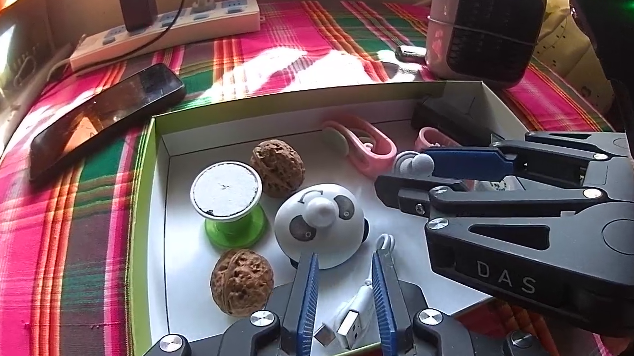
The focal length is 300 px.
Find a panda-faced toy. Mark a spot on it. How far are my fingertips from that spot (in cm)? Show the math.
Where the fingertips would meet: pixel (343, 261), depth ≈ 13.1 cm
Panda-faced toy: pixel (323, 220), depth ≈ 13.9 cm
Ahead = object depth - fingertip depth = 13.9 - 13.1 = 0.8 cm
Right of the fingertips ≈ -0.9 cm
Down from the fingertips ≈ -1.7 cm
Straight-line distance = √(ahead² + right² + down²) = √(0.8² + (-0.9)² + (-1.7)²) = 2.1 cm
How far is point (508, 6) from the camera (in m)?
0.210
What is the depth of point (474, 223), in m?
0.089
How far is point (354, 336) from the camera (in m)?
0.111
